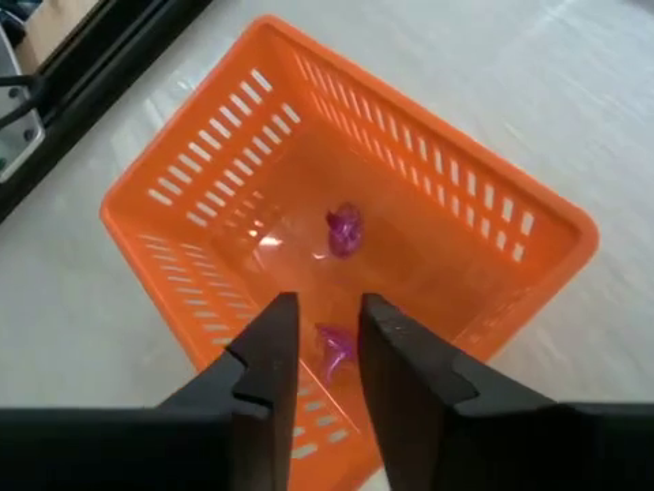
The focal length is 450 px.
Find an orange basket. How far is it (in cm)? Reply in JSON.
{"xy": [294, 138], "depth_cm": 22.6}
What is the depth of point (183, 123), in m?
0.192
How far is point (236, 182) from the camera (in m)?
0.224
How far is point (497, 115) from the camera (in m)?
0.190
